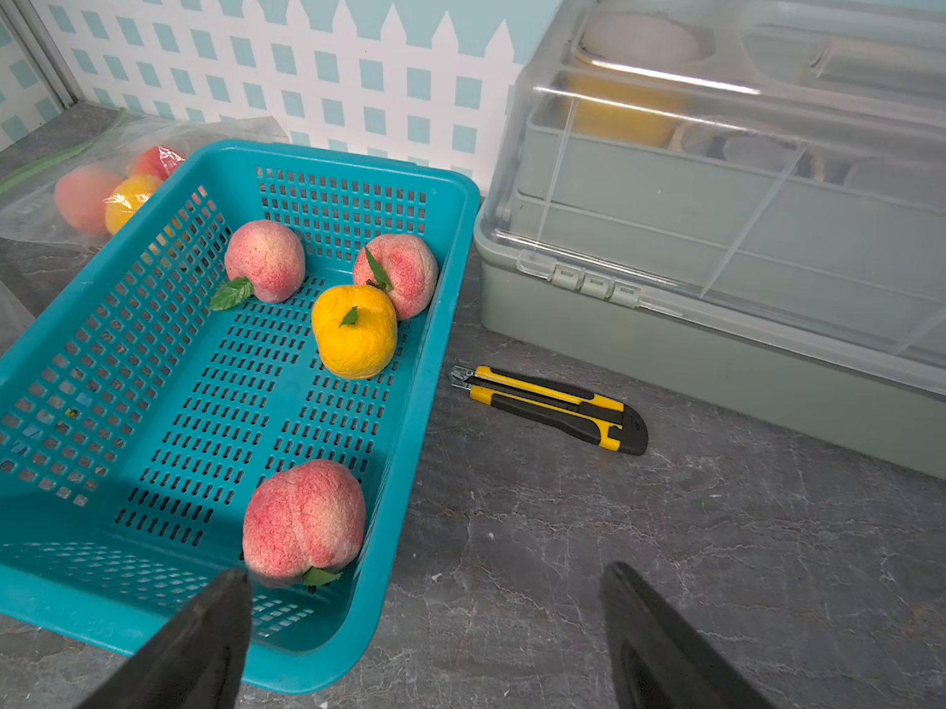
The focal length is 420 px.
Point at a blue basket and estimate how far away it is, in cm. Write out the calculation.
Pixel: (65, 506)
Opposite edges: (105, 647), (229, 142)
Apparent size = sqrt((229 - 105)^2 + (647 - 142)^2) = 520 px
Actual size ≈ 37.7 cm
Distance from the camera = focal length * actual size / apparent size = 420 * 37.7 / 520 = 30.5 cm
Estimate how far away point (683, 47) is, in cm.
26.7
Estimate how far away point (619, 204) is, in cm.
27.1
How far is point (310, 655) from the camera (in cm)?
18.1
